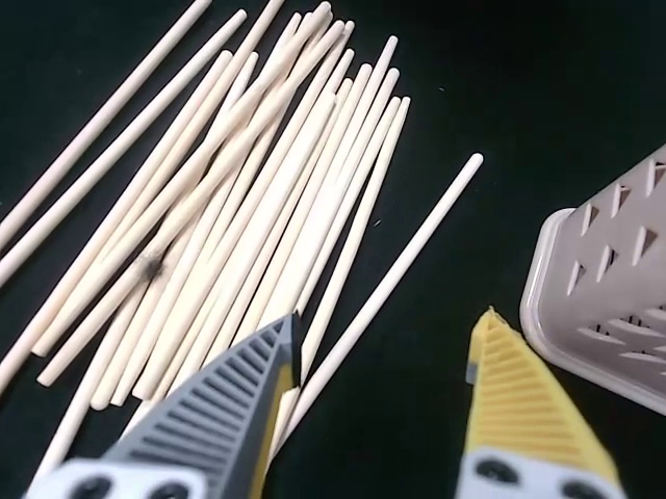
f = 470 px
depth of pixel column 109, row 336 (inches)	6.6
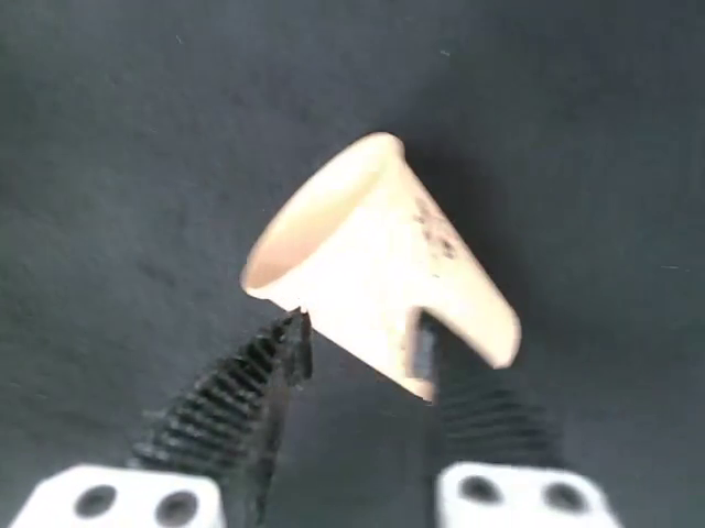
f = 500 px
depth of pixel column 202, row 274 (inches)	8.8
